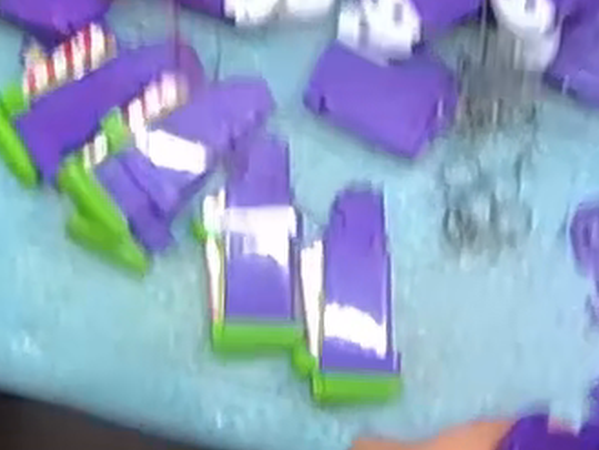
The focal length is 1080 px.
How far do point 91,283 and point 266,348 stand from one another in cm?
8.0

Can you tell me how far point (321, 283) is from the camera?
0.454 m

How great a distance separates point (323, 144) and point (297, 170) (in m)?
0.016

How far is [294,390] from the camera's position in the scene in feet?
1.471

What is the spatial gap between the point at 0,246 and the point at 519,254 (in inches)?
8.68

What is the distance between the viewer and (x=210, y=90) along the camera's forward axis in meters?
0.464

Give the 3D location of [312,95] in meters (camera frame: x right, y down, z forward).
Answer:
(0.006, -0.055, 0.467)

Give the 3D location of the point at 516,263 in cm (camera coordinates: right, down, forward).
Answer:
(9.4, 1.6, 45.9)

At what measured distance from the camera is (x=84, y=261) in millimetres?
467

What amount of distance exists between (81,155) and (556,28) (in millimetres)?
204

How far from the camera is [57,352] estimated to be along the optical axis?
463 millimetres

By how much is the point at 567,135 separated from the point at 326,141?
0.344ft

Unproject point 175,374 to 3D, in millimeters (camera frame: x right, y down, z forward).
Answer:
(-51, 62, 454)

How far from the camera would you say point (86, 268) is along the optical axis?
467 mm

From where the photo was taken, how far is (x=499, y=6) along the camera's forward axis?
453mm

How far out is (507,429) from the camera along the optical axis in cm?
32.5

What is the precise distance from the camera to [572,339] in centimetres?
45.2

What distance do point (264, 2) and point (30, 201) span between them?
0.130 meters
